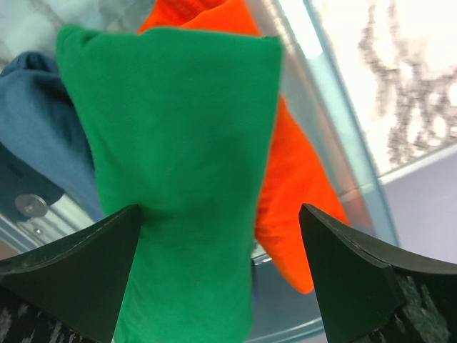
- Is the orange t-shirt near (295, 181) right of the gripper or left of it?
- right
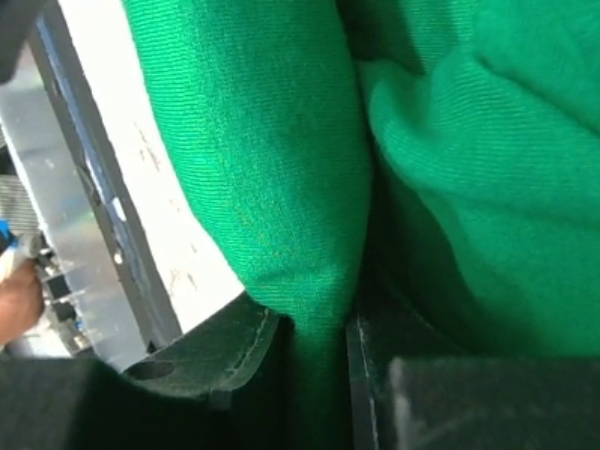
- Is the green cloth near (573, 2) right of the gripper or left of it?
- right
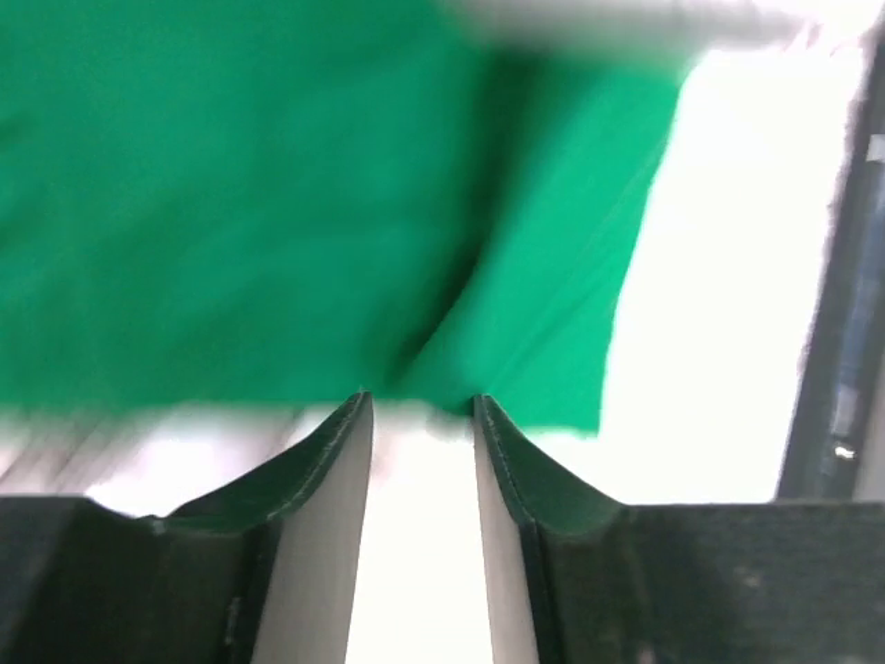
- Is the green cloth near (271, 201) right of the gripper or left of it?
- left
